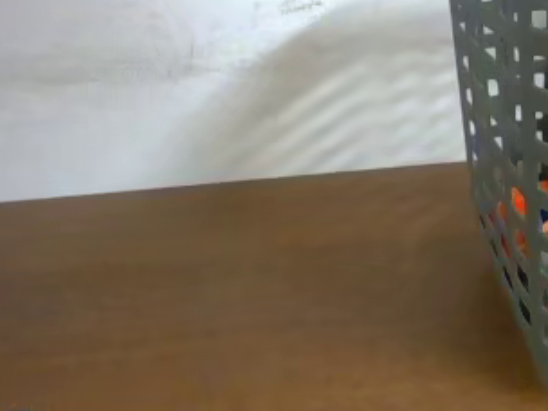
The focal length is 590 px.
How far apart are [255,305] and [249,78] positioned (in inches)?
10.15

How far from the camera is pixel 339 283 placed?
439 mm

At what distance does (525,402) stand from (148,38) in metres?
0.472

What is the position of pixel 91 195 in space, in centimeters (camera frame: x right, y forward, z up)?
(-18.9, 67.5, 0.9)

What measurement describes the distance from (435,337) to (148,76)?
0.395m

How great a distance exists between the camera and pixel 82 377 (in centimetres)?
39.7

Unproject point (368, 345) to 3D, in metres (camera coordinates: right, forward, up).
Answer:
(0.061, 0.371, -0.090)

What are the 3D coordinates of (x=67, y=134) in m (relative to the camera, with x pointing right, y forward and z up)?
(-0.204, 0.652, 0.071)

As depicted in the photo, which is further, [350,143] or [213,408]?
[350,143]

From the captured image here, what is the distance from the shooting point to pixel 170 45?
59.7 cm

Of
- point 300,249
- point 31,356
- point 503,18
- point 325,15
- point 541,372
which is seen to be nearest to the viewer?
point 503,18

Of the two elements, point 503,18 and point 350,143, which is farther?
point 350,143

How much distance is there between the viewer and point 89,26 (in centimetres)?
60.0

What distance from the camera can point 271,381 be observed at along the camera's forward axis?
0.359m

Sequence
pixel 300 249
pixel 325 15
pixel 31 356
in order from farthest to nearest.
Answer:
pixel 325 15 → pixel 300 249 → pixel 31 356

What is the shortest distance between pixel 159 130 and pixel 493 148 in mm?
405

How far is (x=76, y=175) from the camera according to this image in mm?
672

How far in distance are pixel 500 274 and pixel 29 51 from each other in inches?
19.16

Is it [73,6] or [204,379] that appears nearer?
[204,379]

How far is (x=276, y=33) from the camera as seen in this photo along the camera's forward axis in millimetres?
578

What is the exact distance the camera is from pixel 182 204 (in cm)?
61.4

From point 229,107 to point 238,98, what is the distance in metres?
0.013

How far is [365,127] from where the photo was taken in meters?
0.607
